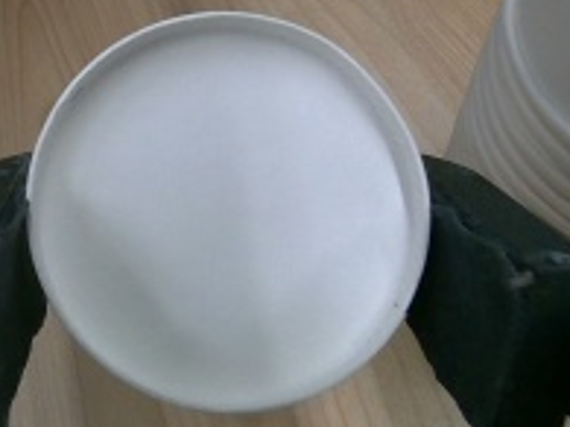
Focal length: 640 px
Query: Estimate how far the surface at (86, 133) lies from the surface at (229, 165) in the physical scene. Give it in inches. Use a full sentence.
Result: The distance from the surface at (229, 165) to the surface at (86, 133) is 0.8 inches.
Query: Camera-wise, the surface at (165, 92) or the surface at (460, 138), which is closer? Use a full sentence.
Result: In the comparison between the surface at (165, 92) and the surface at (460, 138), the closer to the camera is the surface at (165, 92).
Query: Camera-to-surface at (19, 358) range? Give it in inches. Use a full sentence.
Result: The depth of the surface at (19, 358) is 3.1 inches.
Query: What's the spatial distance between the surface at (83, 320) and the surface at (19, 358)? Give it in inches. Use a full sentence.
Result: Going straight from the surface at (83, 320) to the surface at (19, 358) covers 0.4 inches.
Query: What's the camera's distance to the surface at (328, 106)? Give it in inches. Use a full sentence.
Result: From where the picture was taken, the surface at (328, 106) is about 3.5 inches away.
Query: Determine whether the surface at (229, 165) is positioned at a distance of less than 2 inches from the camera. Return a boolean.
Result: False
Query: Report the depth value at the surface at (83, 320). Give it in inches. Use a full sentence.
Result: The distance between the camera and the surface at (83, 320) comes out to 3.1 inches.
